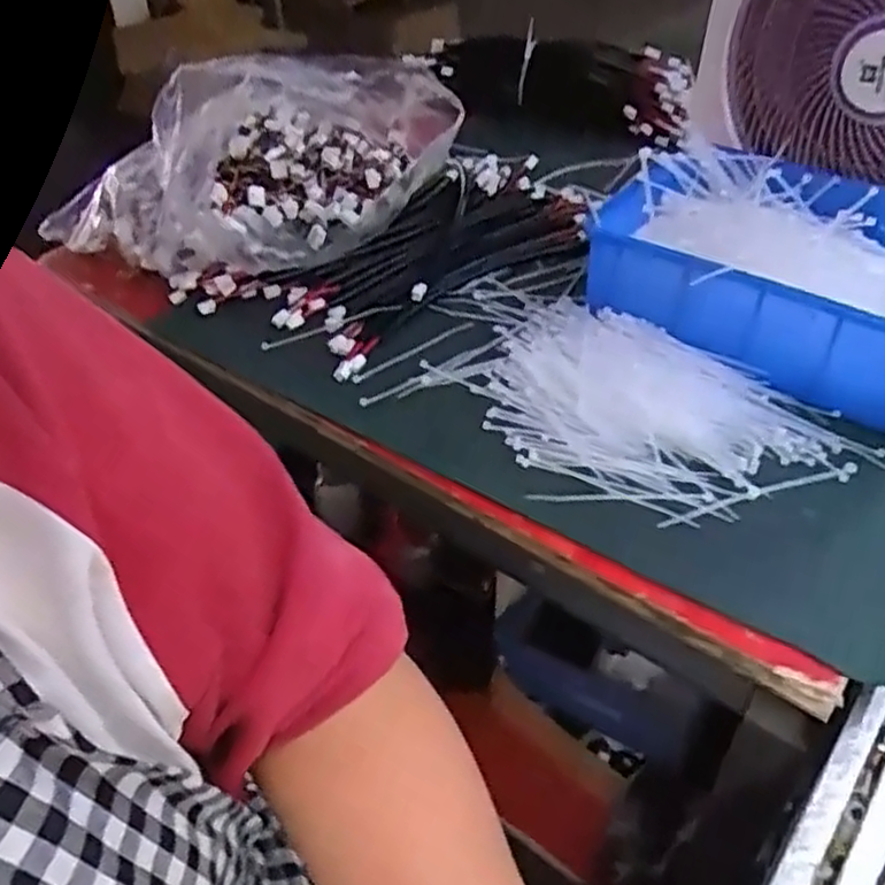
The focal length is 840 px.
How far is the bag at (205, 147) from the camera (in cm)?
77.9
